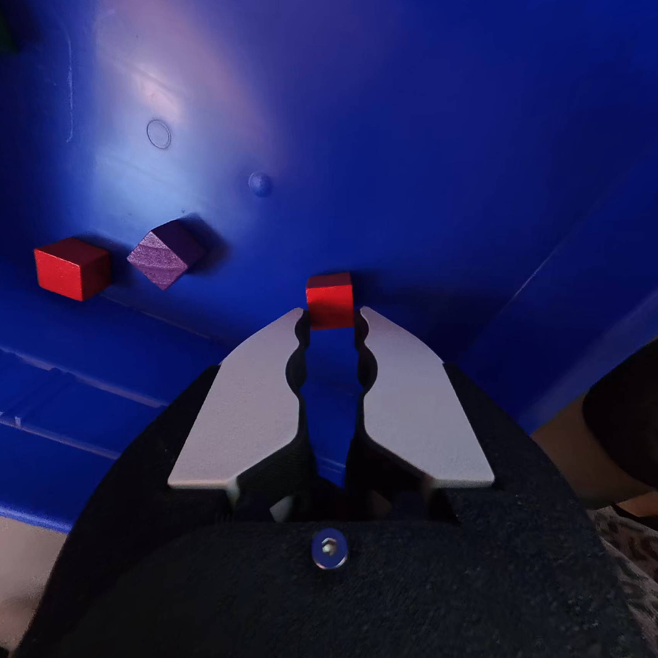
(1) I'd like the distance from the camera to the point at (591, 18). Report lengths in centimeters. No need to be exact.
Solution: ~10 centimeters.
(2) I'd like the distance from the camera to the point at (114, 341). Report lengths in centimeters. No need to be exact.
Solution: ~16 centimeters.
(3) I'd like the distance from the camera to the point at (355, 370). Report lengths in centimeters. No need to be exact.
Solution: ~19 centimeters.
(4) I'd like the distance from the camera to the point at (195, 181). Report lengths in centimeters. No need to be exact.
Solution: ~14 centimeters.
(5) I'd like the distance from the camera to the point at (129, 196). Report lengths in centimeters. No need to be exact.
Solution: ~14 centimeters.
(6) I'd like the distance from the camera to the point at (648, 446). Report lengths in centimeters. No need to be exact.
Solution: ~18 centimeters.
